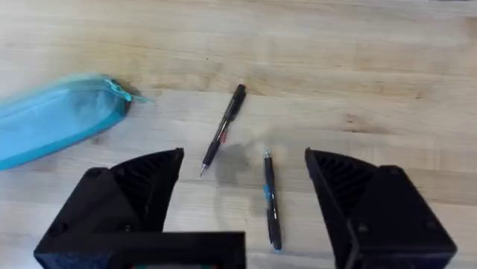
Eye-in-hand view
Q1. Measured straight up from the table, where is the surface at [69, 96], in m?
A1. 0.091

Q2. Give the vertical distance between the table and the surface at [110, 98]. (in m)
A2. 0.049

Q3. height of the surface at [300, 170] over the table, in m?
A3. 0.000

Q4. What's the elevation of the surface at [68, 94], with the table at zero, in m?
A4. 0.093

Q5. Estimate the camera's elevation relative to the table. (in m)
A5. 0.400

